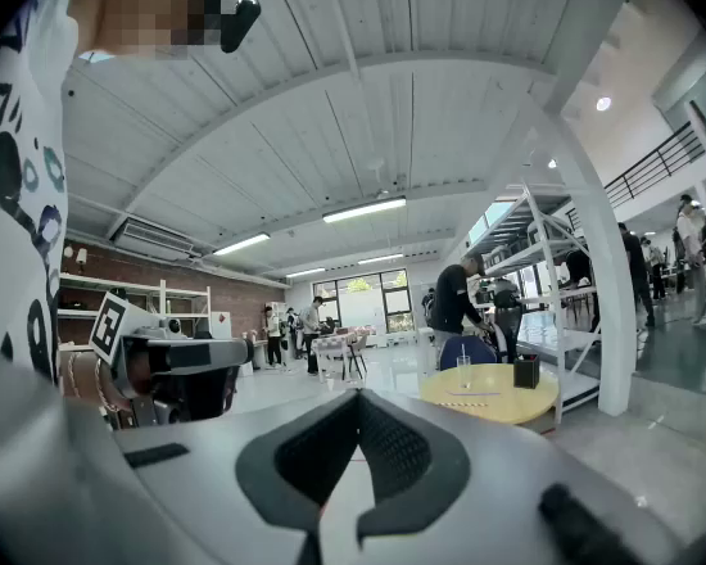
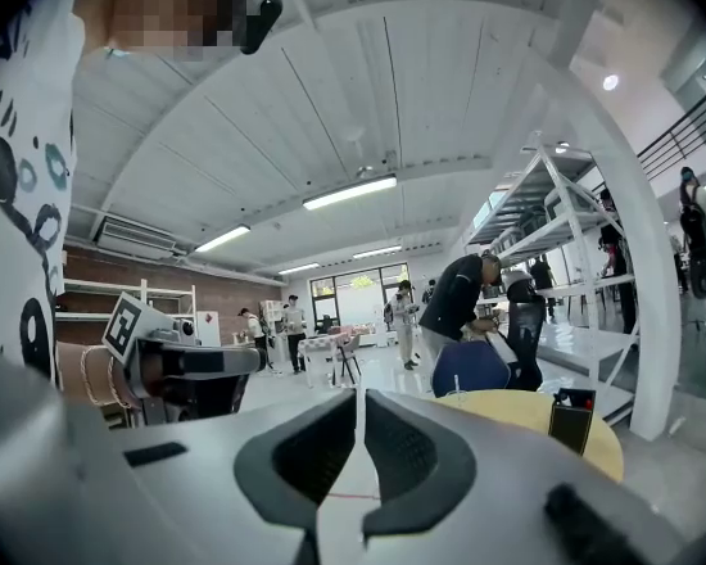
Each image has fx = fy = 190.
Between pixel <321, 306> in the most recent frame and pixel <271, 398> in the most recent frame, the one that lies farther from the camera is pixel <321, 306> in the most recent frame.
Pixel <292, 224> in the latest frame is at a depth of 3.6 m.
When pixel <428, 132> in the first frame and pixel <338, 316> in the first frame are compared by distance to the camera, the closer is pixel <428, 132> in the first frame.
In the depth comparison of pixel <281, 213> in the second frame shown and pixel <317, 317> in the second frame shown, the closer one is pixel <281, 213> in the second frame shown.
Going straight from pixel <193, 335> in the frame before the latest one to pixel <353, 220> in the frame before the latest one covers 4.3 m.
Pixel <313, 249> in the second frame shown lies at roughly 4.8 m from the camera.
